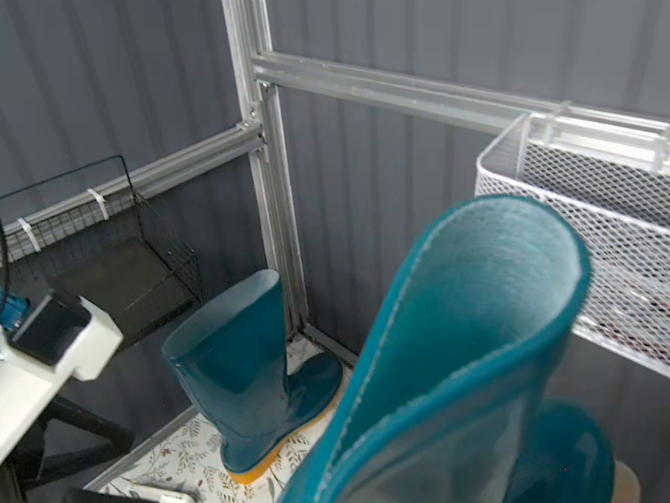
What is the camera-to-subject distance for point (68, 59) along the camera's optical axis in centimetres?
57.7

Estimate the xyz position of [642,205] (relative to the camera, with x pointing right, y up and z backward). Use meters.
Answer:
(0.252, 0.034, -0.429)

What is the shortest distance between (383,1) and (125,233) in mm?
429

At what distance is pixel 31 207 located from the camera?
1.921 feet

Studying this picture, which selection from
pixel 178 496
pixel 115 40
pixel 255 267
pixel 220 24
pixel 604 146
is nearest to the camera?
pixel 604 146

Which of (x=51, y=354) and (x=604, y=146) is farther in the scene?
(x=604, y=146)

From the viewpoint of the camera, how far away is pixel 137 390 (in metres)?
0.761

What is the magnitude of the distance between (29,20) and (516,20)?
0.510 meters

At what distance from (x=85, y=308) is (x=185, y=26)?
0.535 metres

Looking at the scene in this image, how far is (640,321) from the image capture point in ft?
1.257

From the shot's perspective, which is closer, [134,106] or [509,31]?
[509,31]

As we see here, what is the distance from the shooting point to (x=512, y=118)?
492mm

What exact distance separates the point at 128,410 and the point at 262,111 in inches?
19.20

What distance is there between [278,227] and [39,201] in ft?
1.244

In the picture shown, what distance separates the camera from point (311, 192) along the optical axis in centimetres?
80.4

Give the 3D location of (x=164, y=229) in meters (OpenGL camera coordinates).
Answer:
(-0.255, 0.029, -0.719)

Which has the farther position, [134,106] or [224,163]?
[224,163]

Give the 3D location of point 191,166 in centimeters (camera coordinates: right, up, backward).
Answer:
(-20.9, 11.2, -70.4)

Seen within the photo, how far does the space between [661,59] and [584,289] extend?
387 mm

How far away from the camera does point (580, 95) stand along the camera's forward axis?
1.498 ft

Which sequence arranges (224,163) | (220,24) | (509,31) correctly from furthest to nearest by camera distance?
(224,163)
(220,24)
(509,31)

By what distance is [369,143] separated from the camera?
669 millimetres

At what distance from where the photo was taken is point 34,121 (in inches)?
22.28
